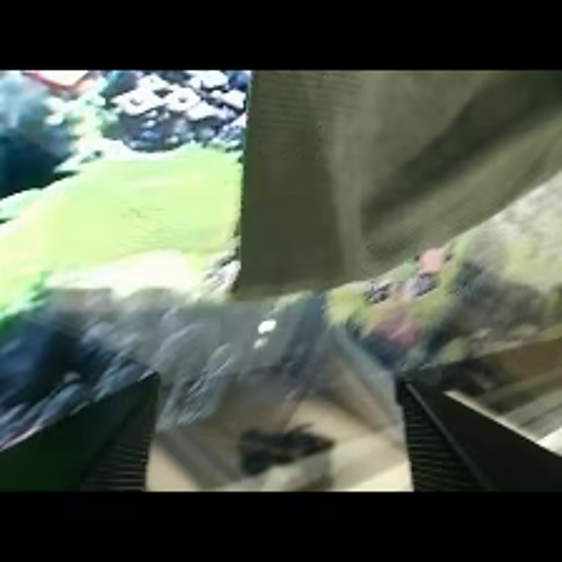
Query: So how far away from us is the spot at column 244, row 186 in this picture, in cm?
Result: Maybe 13.3 cm.
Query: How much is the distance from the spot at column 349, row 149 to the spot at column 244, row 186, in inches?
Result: It's about 1.3 in.
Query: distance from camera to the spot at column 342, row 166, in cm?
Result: 15.0 cm or so.
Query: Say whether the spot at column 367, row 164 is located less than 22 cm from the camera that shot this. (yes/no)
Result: Yes.
